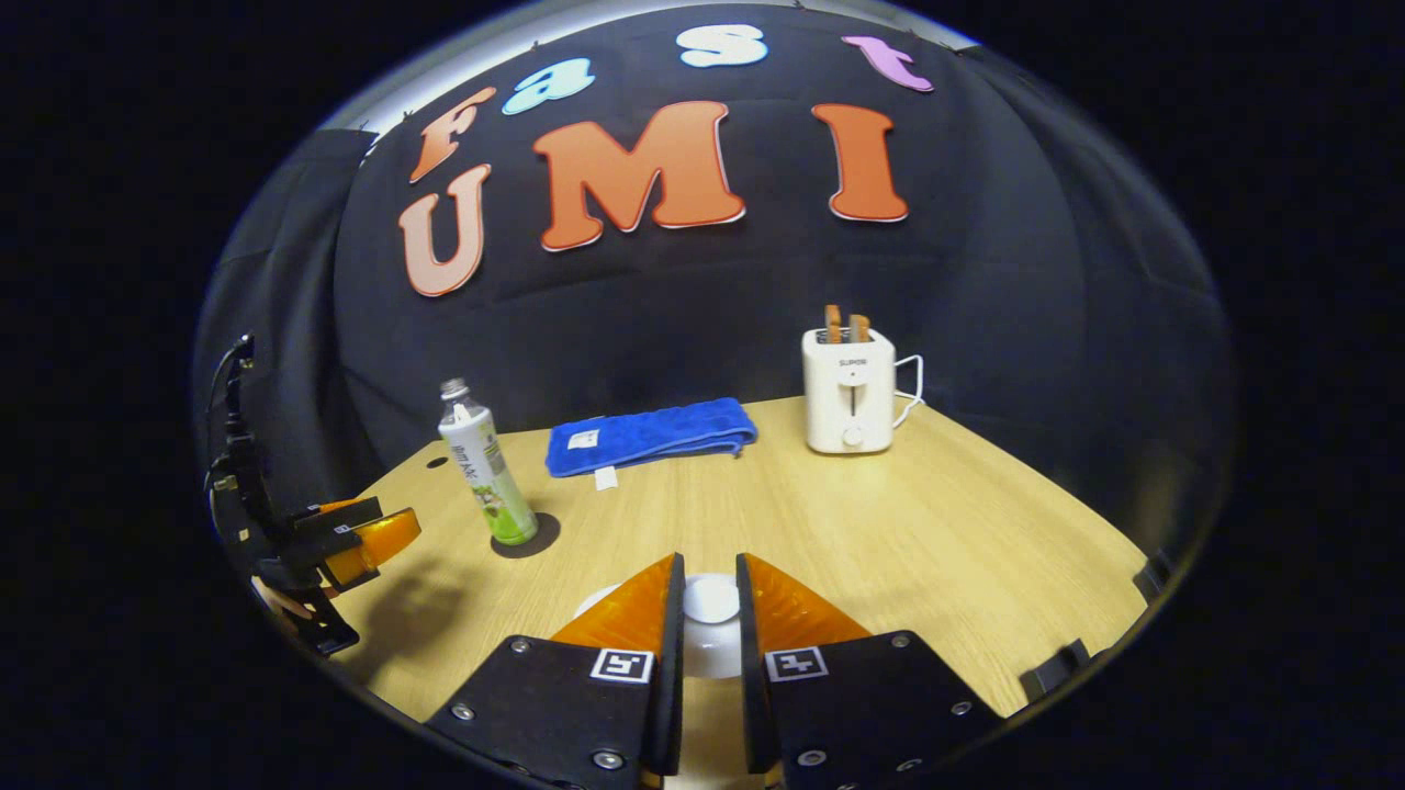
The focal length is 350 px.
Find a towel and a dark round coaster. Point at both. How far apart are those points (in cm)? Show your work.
Towel: at (709, 426), depth ≈ 59.4 cm
Dark round coaster: at (549, 528), depth ≈ 37.3 cm
Offset across the image ≈ 23.6 cm
Depth offset = 59.4 - 37.3 = 22.1 cm
Total distance = sqrt(offset across the image^2 + depth offset^2) = sqrt(23.6^2 + 22.1^2) = 32.3 cm
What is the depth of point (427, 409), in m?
0.702
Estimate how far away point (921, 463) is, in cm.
41.4
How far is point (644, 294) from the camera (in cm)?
64.2
